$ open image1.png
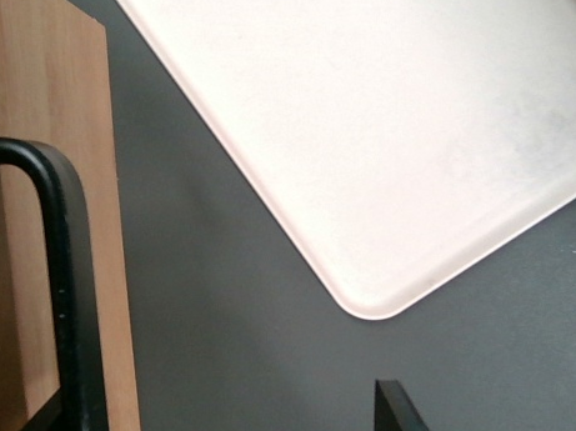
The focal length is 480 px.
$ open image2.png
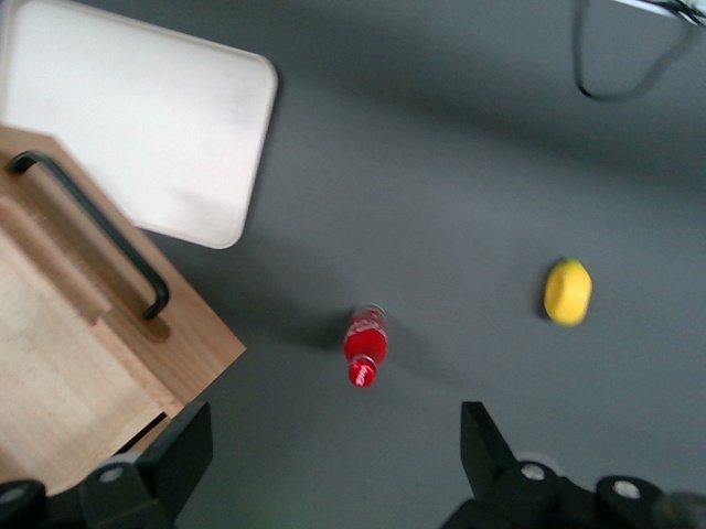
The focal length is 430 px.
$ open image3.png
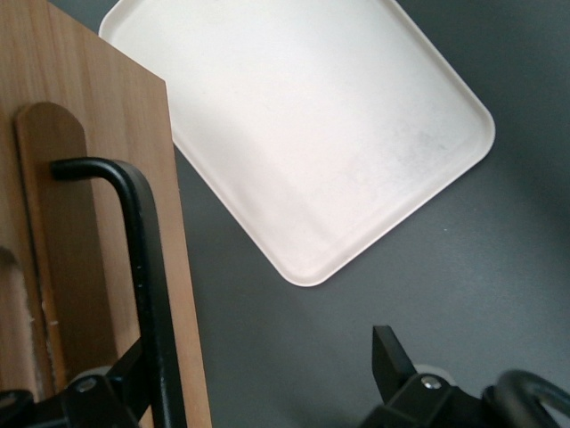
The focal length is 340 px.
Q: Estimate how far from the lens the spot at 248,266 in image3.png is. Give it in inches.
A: The camera is 15.7 inches from the spot at 248,266 in image3.png.
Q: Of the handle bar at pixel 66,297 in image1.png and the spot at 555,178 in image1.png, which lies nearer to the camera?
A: That's the handle bar at pixel 66,297 in image1.png.
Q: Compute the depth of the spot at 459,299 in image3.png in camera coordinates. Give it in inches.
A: Looks like 14.5 inches.
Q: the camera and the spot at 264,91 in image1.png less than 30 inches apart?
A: Yep
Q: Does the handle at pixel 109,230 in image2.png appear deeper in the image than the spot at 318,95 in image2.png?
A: Nope
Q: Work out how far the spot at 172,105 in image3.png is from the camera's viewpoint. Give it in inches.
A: Around 15.4 inches.
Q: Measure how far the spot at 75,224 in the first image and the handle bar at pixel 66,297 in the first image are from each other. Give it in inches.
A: Around 0.8 inches, point to point.
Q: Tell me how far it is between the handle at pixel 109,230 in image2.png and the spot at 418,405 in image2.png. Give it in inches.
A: Straight line: 19.0 inches.
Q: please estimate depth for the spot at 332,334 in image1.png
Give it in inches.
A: Around 15.6 inches.
